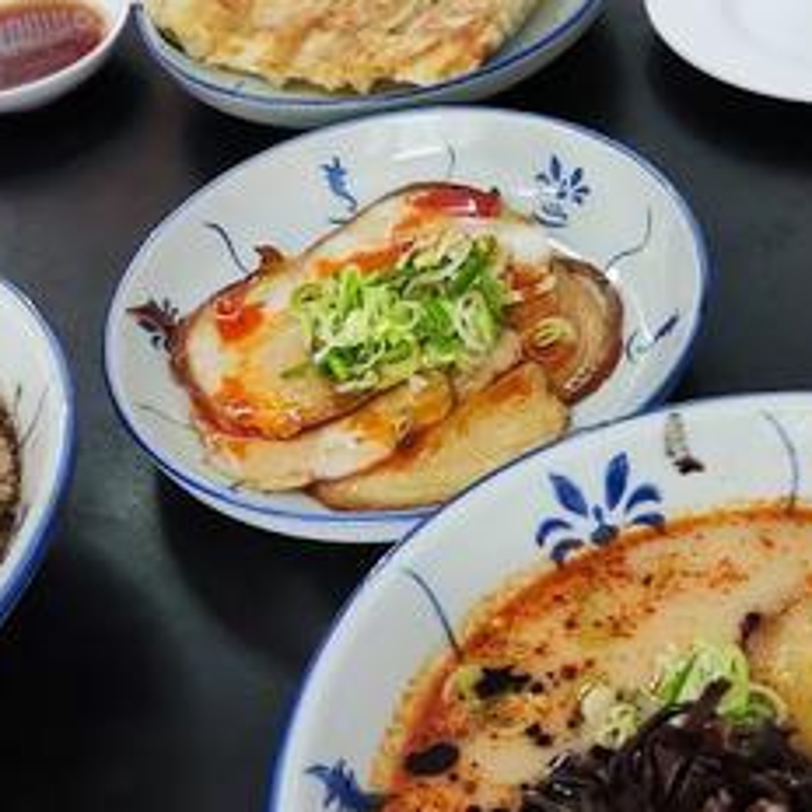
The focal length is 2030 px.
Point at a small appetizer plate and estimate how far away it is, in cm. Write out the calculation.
Location: (351, 180)
Edges: (106, 348), (680, 201)
Size in pixels = sqrt((680 - 106)**2 + (348 - 201)**2) = 593 px
Actual size ~ 17.3 cm
Distance from the camera = focal length * actual size / size in pixels = 2030 * 17.3 / 593 = 59.2 cm
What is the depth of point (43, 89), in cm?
67.2
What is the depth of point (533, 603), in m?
0.459
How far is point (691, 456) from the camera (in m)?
0.460
